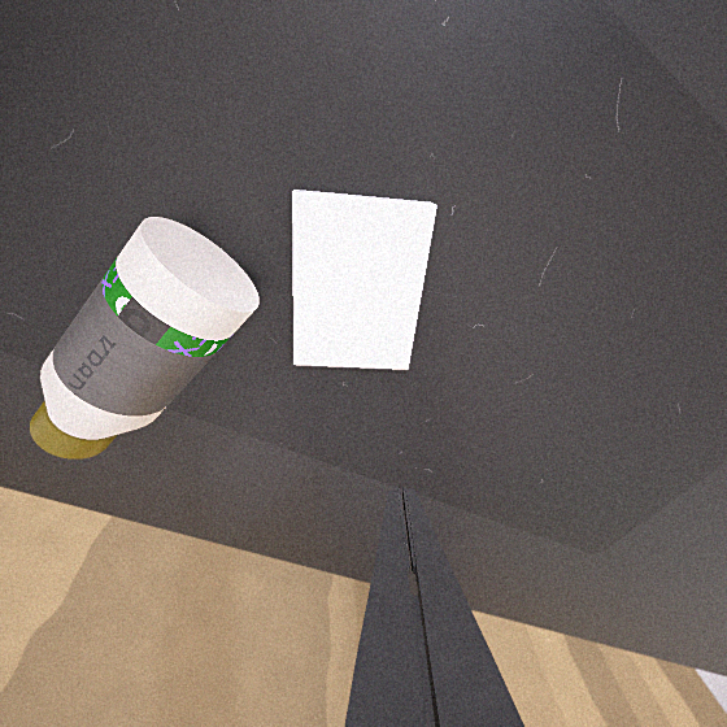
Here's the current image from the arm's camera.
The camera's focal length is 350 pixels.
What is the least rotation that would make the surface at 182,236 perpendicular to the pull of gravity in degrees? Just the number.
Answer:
90
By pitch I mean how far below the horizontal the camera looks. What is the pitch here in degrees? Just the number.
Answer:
60
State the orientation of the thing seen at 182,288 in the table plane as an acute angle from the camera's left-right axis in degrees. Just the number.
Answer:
44
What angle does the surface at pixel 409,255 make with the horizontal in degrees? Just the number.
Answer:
0
